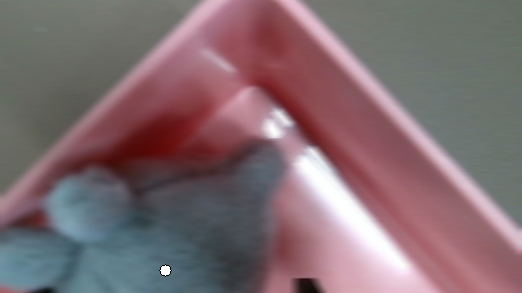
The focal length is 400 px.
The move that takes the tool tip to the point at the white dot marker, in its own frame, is 0 centimetres to the left, 2 centimetres up and 3 centimetres back.
